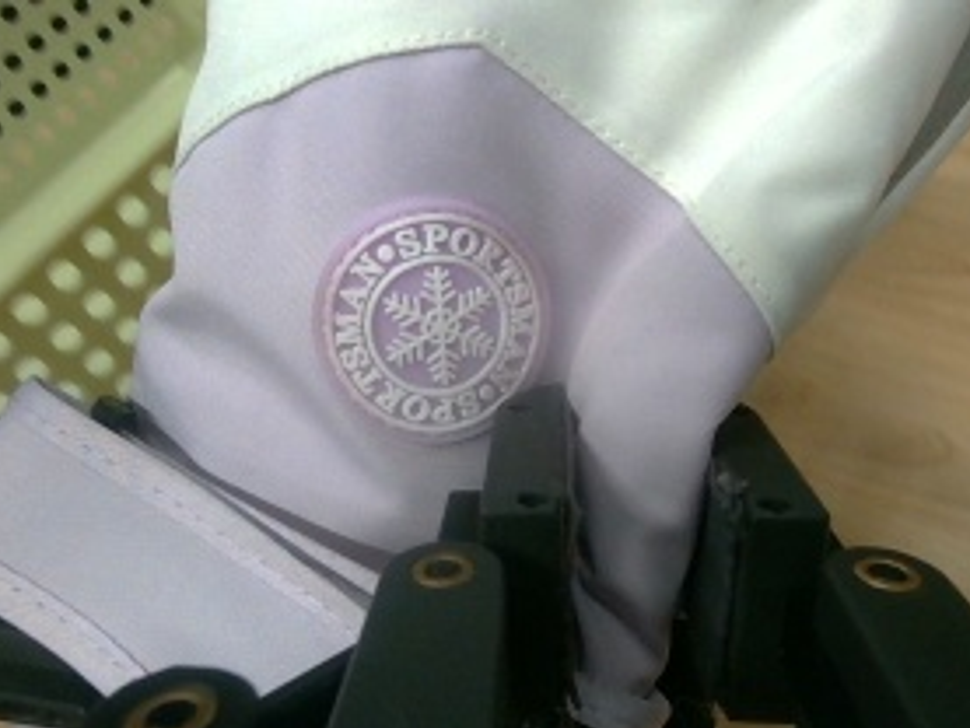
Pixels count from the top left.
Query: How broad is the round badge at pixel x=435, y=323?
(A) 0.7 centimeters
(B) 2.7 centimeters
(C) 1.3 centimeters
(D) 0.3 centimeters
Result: B
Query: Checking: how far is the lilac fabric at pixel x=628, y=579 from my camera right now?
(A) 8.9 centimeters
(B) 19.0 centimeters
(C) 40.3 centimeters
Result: A
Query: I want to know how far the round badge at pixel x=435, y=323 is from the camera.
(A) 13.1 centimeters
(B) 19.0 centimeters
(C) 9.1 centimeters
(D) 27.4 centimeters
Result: C
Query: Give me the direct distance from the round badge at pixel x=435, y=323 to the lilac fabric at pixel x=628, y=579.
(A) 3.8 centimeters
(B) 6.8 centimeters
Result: A
